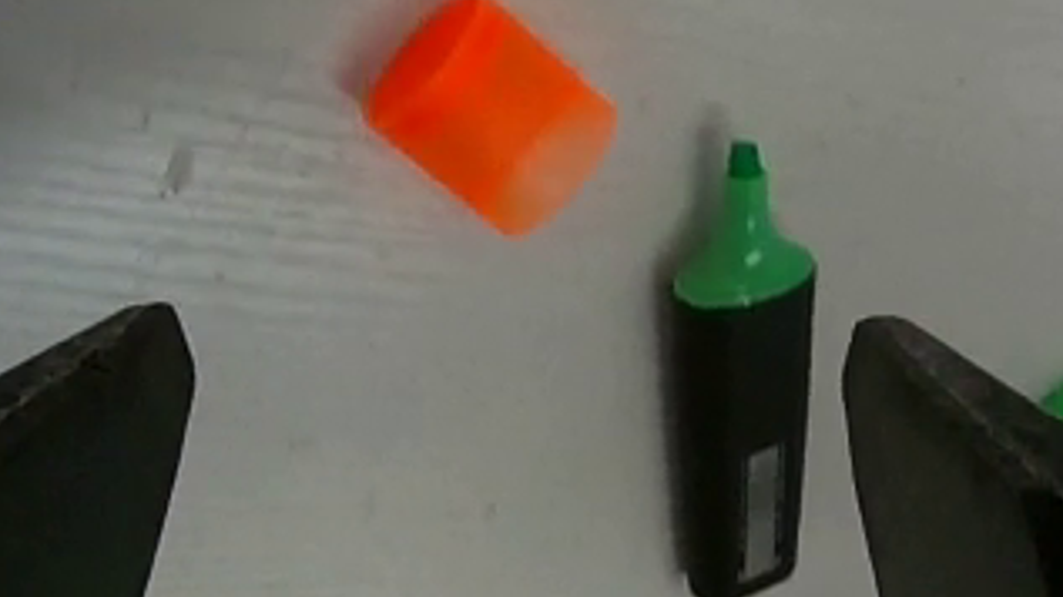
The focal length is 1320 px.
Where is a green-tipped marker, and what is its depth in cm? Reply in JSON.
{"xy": [742, 296], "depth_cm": 22.7}
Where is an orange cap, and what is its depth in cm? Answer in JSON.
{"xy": [474, 98], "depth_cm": 19.4}
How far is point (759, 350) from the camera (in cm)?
23.3
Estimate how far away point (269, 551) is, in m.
0.223
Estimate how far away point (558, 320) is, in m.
0.231
